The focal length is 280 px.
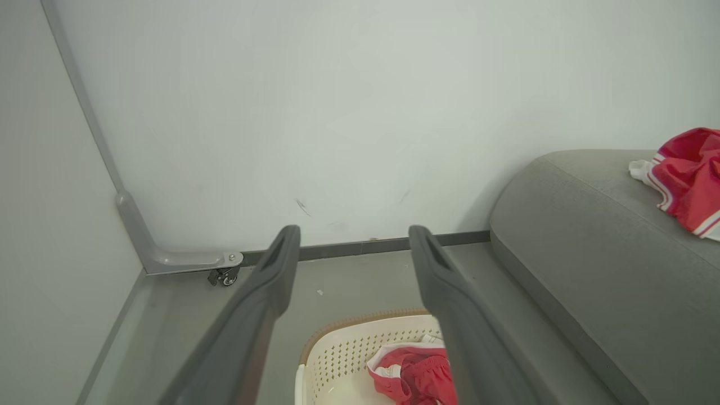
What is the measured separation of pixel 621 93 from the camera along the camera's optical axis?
64.6 cm

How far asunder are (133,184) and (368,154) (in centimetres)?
47.5

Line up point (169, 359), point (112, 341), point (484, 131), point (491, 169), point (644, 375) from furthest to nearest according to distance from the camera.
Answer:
point (491, 169)
point (484, 131)
point (169, 359)
point (112, 341)
point (644, 375)

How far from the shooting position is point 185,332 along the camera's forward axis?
21.61 inches

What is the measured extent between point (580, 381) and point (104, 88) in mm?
1025

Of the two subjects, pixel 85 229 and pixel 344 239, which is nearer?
pixel 85 229

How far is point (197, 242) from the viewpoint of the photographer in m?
0.636

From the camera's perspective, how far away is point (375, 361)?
0.466m

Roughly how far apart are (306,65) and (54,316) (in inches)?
20.65

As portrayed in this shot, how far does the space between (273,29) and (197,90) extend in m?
0.167

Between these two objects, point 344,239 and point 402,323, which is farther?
point 344,239

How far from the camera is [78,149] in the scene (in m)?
0.412

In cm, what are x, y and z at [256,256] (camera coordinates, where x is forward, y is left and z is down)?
(69.5, 25.8, 15.3)

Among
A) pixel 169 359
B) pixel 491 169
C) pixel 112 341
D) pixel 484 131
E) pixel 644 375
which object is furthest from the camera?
pixel 491 169

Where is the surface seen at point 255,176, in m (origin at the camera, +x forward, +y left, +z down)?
(0.582, 0.219, -0.040)

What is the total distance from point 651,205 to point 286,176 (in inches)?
26.08

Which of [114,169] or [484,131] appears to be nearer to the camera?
[114,169]

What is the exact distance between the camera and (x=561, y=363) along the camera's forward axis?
56.0 centimetres

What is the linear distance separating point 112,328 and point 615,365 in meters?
0.864

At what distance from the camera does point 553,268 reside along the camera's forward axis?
55.9 cm

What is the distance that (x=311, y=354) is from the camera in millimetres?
385

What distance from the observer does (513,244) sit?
66.7 cm

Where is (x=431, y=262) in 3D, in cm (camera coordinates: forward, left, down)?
(8.5, -2.2, 2.1)
